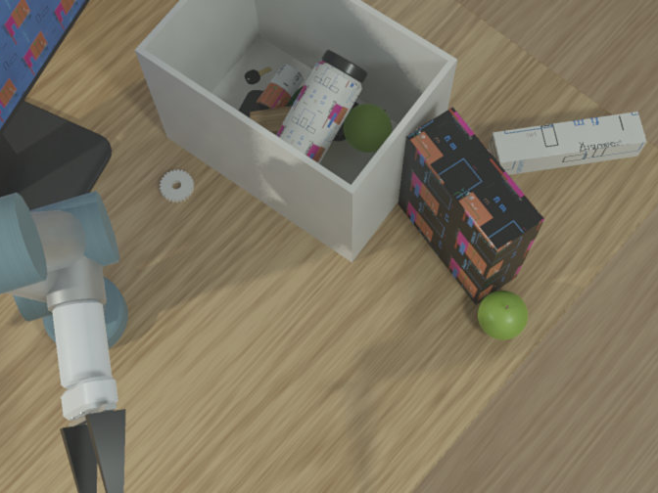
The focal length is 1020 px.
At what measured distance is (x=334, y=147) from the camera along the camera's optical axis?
1.339 m

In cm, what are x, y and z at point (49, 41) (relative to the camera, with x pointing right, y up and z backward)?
(-33.6, 24.7, -123.1)

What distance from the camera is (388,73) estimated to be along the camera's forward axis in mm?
1250

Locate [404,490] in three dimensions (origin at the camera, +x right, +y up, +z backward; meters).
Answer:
(0.088, -0.285, -1.188)

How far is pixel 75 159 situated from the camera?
4.367ft

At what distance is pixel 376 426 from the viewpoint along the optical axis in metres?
1.214

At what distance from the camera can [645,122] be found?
2.151 meters

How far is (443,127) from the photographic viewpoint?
3.706ft

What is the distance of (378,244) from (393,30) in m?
0.278

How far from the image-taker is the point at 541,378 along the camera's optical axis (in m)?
1.966

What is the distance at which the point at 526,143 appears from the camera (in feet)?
4.236

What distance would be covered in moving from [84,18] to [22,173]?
24.7 cm

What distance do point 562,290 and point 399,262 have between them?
206 millimetres

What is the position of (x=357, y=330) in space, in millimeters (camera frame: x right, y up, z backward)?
(36, -103, -1256)

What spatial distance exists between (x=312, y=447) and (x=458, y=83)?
1.716ft

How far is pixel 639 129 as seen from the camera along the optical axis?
129.5 cm

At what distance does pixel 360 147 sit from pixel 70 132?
0.391 metres
